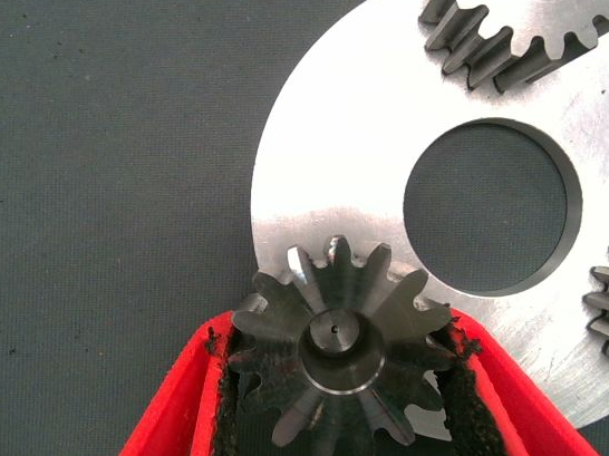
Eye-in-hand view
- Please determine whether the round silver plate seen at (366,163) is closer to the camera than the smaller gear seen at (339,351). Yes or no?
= No.
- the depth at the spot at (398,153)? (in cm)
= 11.9
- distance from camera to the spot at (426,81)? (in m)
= 0.117
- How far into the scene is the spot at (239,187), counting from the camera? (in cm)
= 12.7
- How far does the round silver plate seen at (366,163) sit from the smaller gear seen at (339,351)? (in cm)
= 5.4
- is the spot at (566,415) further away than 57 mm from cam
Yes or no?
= Yes.
